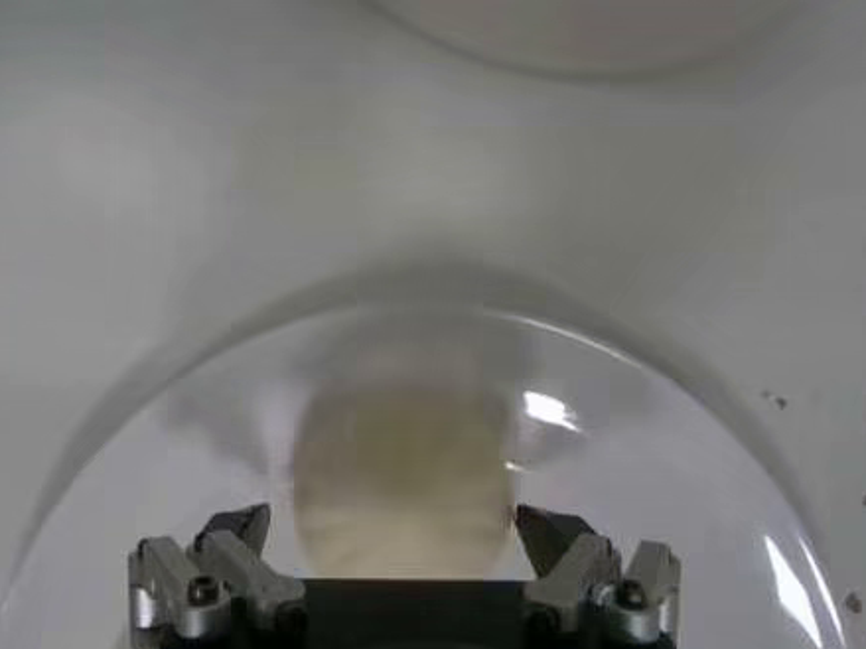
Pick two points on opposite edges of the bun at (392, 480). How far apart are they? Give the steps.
Physical span ≈ 8.5 cm
Edge pixels: (292, 480), (511, 480)
Span in the image = 511 - 292 = 219 px
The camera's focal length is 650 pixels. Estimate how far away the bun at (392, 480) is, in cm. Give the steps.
Distance from the camera = focal length × physical span / span in the image = 650 × 8.5 / 219 = 25.2 cm
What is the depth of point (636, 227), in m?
0.270
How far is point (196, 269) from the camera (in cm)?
26.3
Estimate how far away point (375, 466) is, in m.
0.251
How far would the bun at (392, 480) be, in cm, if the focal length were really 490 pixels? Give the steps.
Distance from the camera = focal length × physical span / span in the image = 490 × 8.5 / 219 = 19.0 cm
